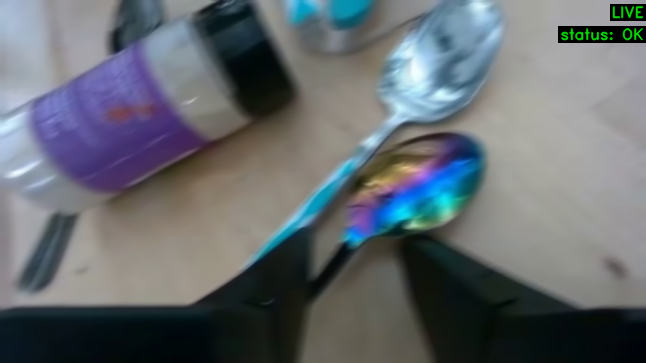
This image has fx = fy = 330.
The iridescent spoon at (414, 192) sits 2.7 cm from the gripper's fingertips.
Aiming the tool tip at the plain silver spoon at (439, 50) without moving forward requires 3.0 cm to the right and 5.9 cm up.
